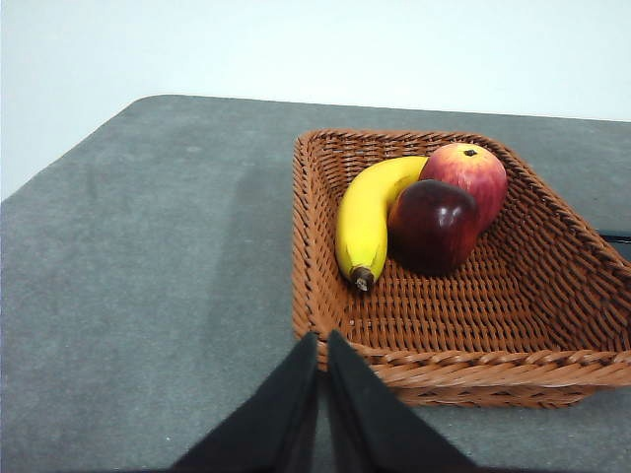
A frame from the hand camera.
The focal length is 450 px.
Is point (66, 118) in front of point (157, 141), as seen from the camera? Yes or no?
No
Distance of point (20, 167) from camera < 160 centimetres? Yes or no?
Yes
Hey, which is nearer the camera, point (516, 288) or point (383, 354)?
Point (383, 354)
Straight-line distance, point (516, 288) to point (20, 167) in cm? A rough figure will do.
78 centimetres
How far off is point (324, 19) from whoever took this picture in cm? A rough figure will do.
64 centimetres
